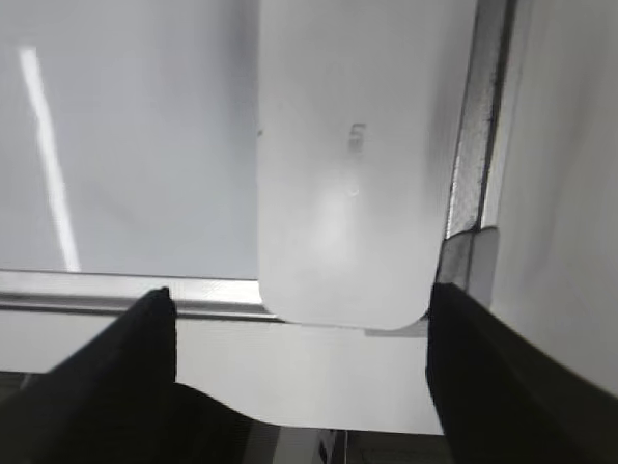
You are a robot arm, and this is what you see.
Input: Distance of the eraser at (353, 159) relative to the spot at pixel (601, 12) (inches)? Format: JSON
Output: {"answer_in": 4.0}
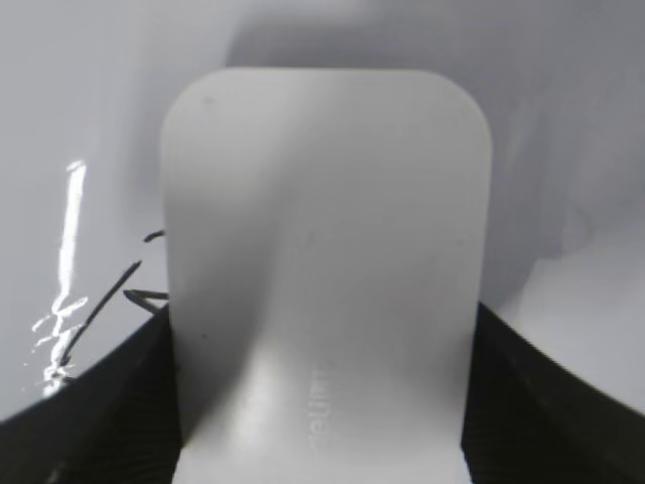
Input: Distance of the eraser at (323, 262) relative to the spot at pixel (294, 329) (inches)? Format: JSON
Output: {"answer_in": 0.6}
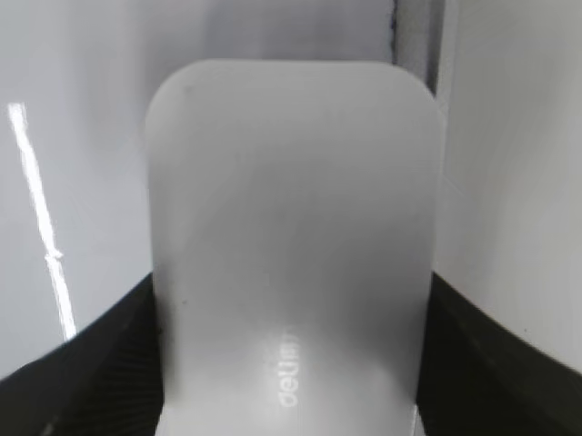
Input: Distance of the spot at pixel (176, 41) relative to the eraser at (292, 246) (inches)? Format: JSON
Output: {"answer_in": 3.2}
